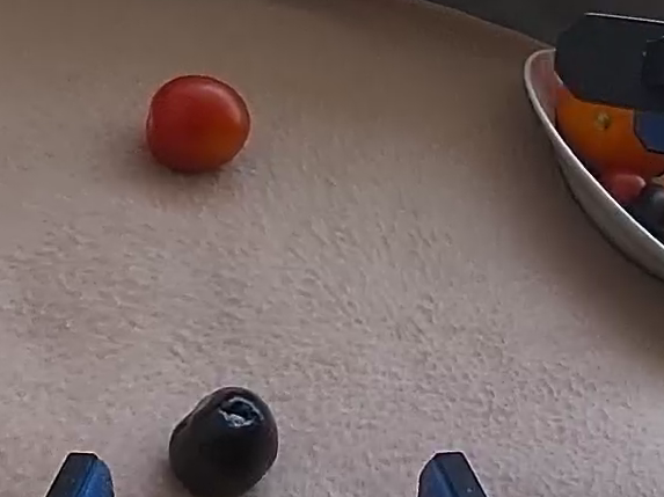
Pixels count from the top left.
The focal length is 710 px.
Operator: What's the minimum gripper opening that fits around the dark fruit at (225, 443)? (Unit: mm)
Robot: 25 mm
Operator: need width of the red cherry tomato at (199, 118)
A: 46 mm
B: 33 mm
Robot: B
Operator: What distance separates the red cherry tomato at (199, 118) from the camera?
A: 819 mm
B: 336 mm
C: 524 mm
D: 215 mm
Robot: D
